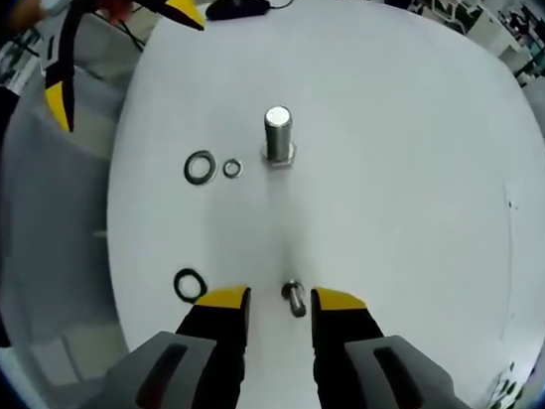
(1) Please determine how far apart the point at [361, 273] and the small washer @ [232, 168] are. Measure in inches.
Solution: approx. 6.2 inches
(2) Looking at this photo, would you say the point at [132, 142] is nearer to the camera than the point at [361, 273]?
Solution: no
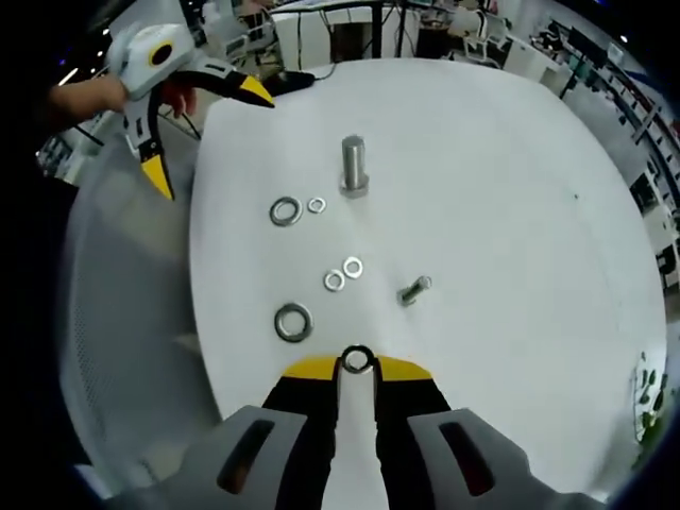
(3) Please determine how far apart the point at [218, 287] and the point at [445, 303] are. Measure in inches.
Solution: approx. 8.9 inches
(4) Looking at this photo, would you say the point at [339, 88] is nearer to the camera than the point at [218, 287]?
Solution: no
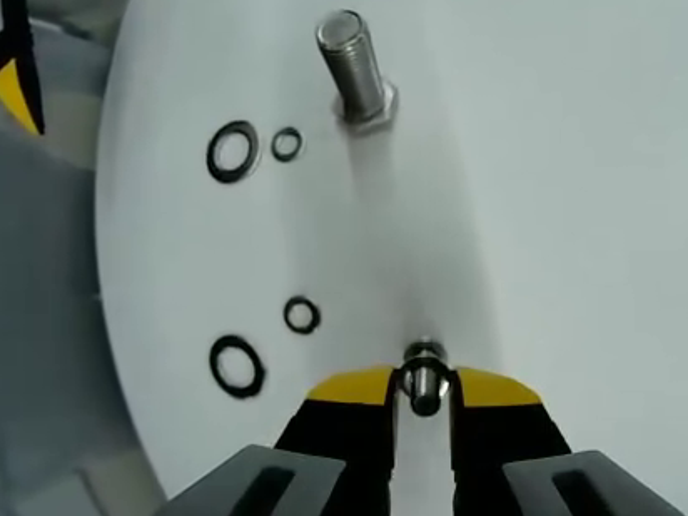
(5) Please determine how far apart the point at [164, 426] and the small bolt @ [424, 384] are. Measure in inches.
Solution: approx. 7.0 inches
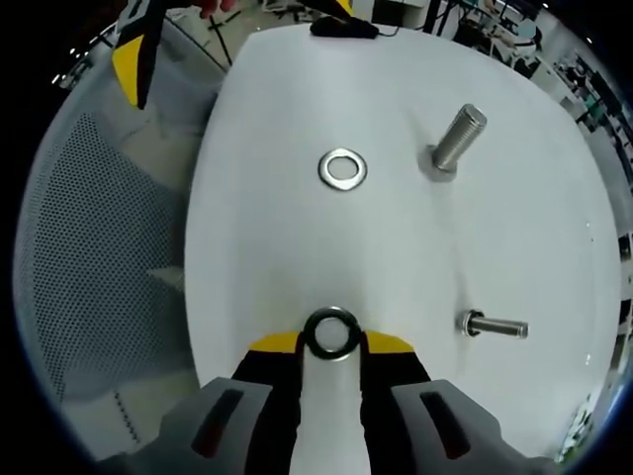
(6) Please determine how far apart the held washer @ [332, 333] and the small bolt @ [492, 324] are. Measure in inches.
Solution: approx. 4.0 inches
